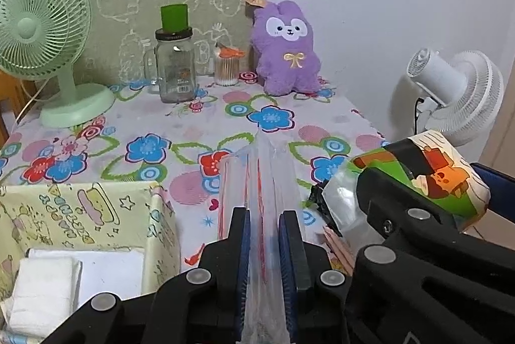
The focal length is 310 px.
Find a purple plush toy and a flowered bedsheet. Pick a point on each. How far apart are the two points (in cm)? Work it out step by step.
Purple plush toy: at (289, 64), depth ≈ 60.1 cm
Flowered bedsheet: at (145, 138), depth ≈ 47.8 cm
Difference in the image plane ≈ 28.6 cm
Depth difference = 60.1 - 47.8 = 12.3 cm
Straight-line distance = √(difference in the image plane² + depth difference²) = √(28.6² + 12.3²) = 31.1 cm
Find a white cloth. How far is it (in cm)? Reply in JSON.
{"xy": [42, 301], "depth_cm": 19.5}
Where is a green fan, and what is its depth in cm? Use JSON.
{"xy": [36, 5], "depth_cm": 34.5}
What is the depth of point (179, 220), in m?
0.34
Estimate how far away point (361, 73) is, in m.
0.82
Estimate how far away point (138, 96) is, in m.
0.61
